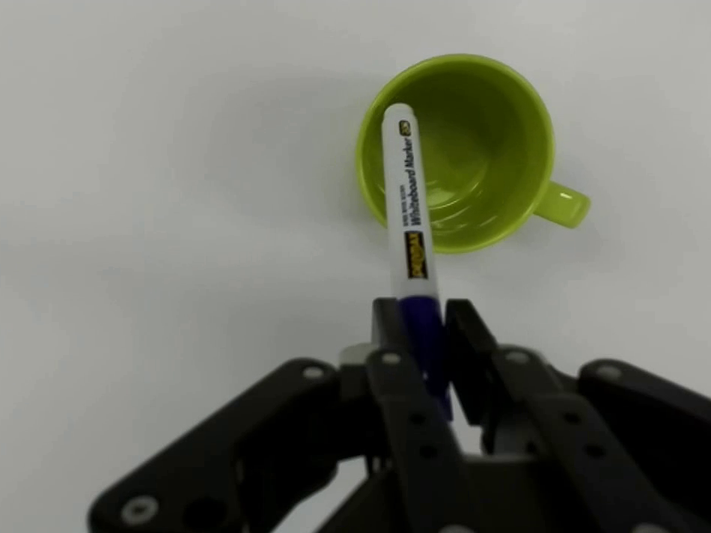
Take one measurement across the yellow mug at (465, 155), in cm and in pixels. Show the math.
Physical size ≈ 8.3 cm
Edge pixels: (442, 55), (487, 246)
Size in pixels = sqrt((487 - 442)^2 + (246 - 55)^2) = 196 px
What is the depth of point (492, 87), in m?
0.239
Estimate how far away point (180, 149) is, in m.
0.335
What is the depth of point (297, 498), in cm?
11.7
